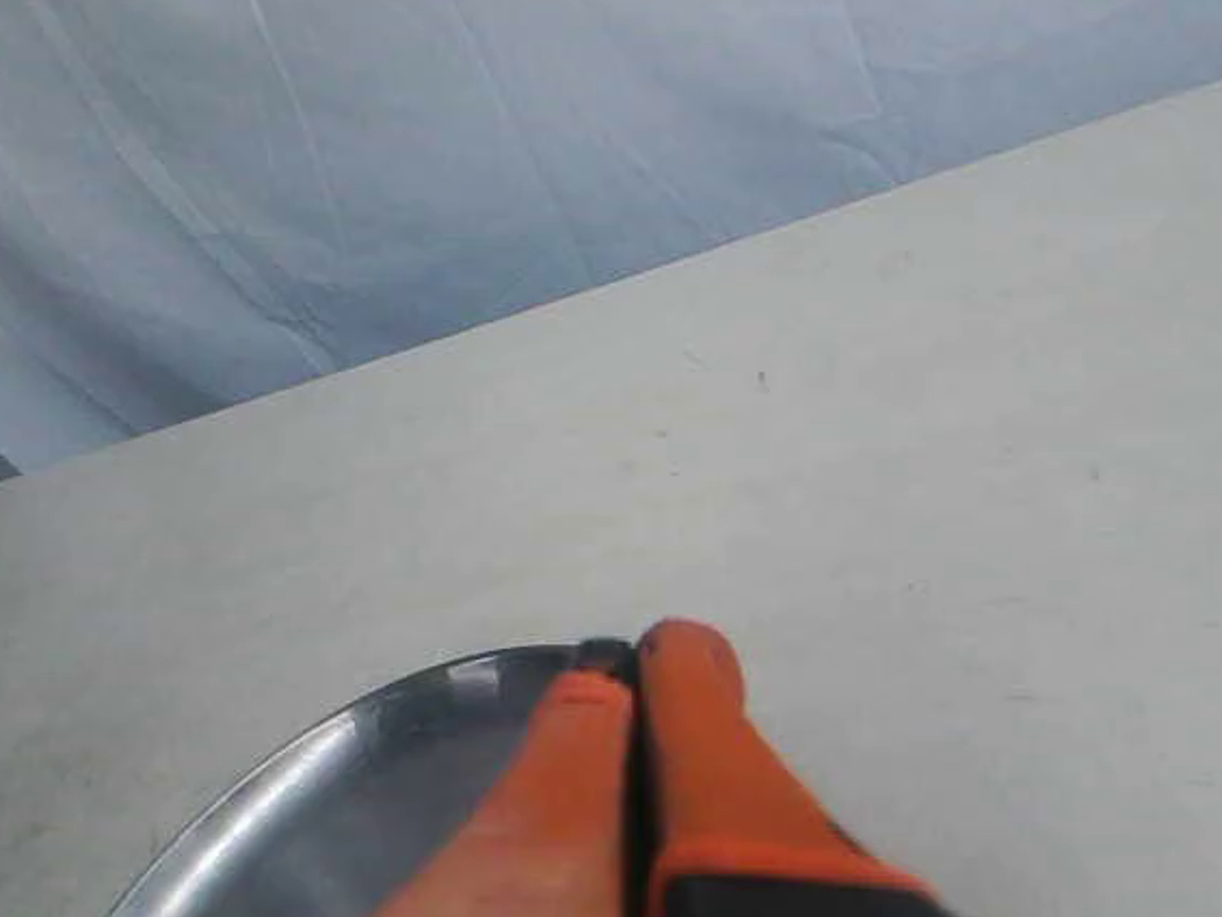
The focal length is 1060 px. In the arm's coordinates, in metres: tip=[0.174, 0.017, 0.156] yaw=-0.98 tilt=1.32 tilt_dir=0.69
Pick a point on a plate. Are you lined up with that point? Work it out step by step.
Plate: at (264, 820)
Going straight down, the gripper lands: below the image
Offset right in the image ≈ -0.216 m
Offset up in the image ≈ 0.166 m
Image right, in the arm's axes = (cos(yaw), sin(yaw)) = (cos(-0.98), sin(-0.98)) = (0.557, -0.830)
Image up, in the arm's axes = (-sin(yaw), cos(yaw)) = (0.830, 0.557)
Move = offset right × image right + offset up × image up = -0.216 × (0.557, -0.830) + 0.166 × (0.830, 0.557) = (0.017, 0.272) m
New position = tip + move = (0.174, 0.017) + (0.017, 0.272) = (0.191, 0.289) m
Length of the move = √(0.017² + 0.272²) = 0.273 m
Lined up (within 0.02 m)? 0.273 ≥ 0.02, so no
